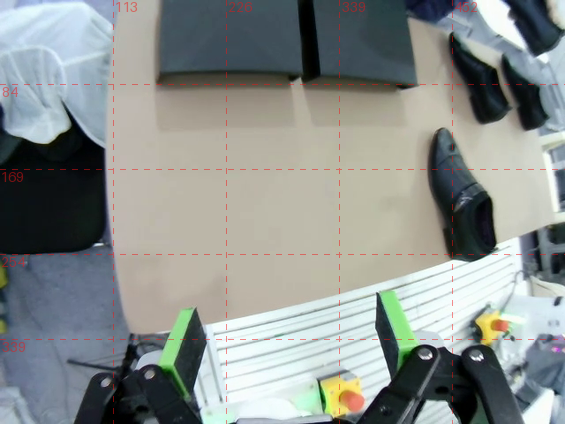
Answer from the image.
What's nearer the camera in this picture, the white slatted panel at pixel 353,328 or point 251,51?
Point 251,51.
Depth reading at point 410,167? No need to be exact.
58 centimeters.
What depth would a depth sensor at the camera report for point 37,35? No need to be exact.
52 centimeters.
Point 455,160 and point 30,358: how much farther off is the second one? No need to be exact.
40 centimeters.
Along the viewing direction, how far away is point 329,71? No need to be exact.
47 centimeters.
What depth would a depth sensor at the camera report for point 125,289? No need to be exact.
39 centimeters.
